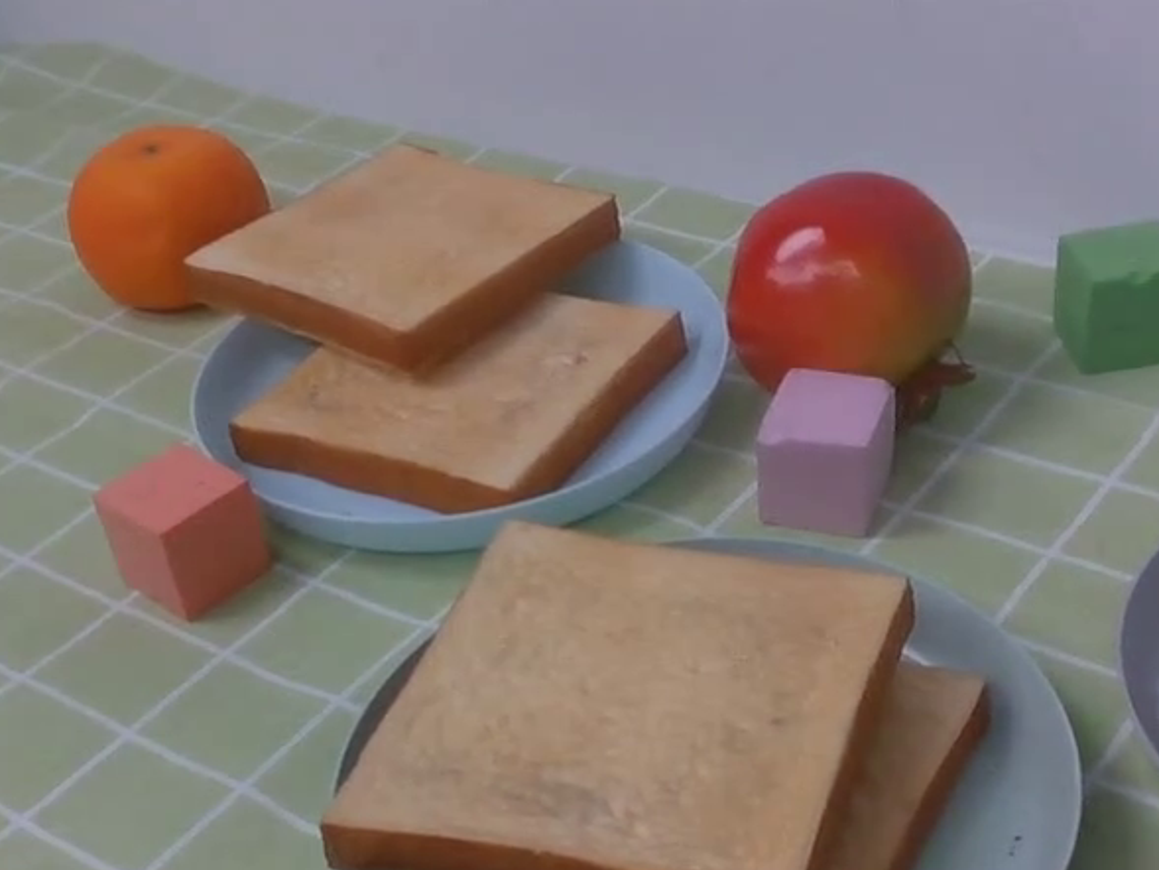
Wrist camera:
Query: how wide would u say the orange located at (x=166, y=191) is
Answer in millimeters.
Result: 75 millimeters
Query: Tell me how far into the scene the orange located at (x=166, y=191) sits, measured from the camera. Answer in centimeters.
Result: 67.4 centimeters
